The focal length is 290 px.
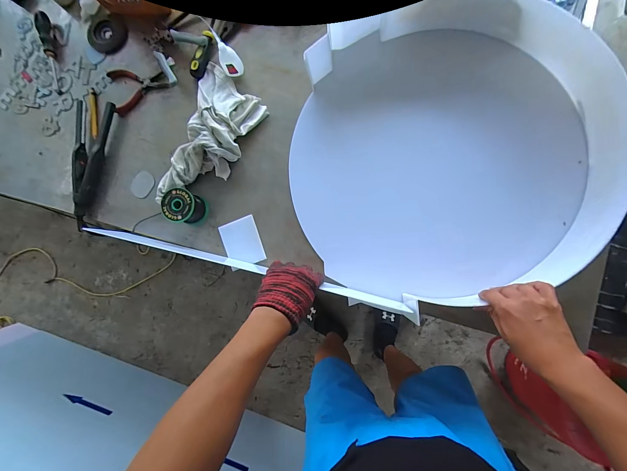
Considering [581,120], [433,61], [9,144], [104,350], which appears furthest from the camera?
[104,350]

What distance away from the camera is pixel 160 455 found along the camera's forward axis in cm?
27.2

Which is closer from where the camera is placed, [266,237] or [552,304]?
[552,304]

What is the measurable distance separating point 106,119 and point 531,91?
0.937 metres

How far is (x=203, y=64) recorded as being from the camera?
2.163 ft

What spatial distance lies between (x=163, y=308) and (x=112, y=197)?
927 millimetres

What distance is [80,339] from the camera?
4.599 feet

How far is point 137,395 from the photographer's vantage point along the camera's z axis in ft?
5.276

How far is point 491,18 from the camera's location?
552mm

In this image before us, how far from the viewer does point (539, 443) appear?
1216 mm

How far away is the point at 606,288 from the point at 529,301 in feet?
1.574

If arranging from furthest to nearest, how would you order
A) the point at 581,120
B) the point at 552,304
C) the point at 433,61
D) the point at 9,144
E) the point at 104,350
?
1. the point at 104,350
2. the point at 9,144
3. the point at 433,61
4. the point at 581,120
5. the point at 552,304

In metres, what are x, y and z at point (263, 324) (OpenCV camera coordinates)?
(-0.070, 0.125, 0.405)

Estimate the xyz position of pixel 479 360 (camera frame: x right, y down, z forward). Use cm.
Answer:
(71.7, 54.0, 124.6)

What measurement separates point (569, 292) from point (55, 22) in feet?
4.508

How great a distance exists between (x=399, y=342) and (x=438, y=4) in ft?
3.905

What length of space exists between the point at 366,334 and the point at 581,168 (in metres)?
0.990

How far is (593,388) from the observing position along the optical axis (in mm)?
340

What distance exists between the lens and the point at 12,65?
2.403 feet

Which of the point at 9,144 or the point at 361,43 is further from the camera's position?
the point at 9,144

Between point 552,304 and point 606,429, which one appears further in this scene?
point 552,304

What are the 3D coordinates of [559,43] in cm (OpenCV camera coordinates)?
(43.7, -34.1, 51.2)

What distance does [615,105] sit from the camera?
476 millimetres
